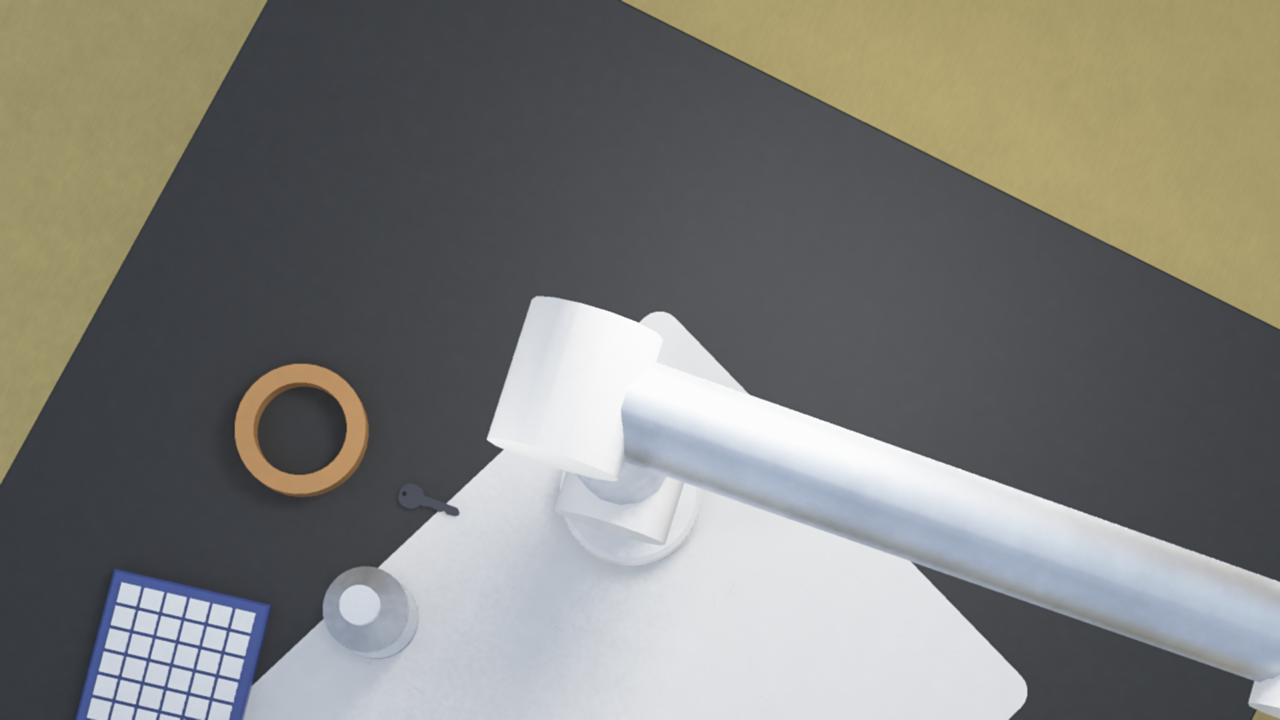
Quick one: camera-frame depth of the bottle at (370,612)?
Approximately 222 centimeters
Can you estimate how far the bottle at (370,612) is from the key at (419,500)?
Approximately 18 centimeters
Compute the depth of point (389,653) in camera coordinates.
Approximately 234 centimeters
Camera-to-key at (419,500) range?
Approximately 239 centimeters
